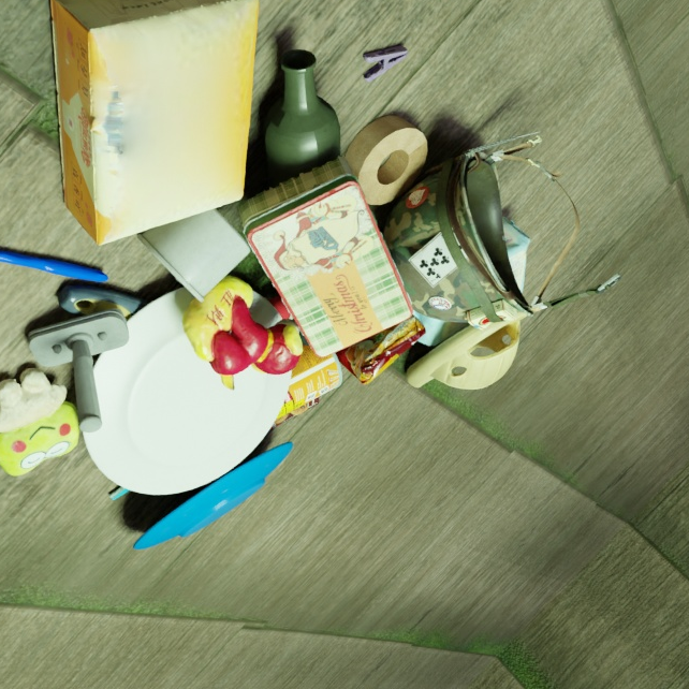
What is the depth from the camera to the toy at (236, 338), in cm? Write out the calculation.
Edges: (212, 289), (290, 373)
True span across the view: about 11.2 cm
Span in the image = sqrt((290 - 212)^2 + (373 - 289)^2) = 115 px
Focal length: about 980 px
Depth = focal length * true span / span in the image = 980 * 11.2 / 115 = 95.4 cm
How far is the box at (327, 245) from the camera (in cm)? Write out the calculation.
Edges: (289, 180), (362, 340)
True span across the view: about 16.9 cm
Span in the image = sqrt((362 - 289)^2 + (340 - 180)^2) = 176 px
Depth = focal length * true span / span in the image = 980 * 16.9 / 176 = 94.1 cm
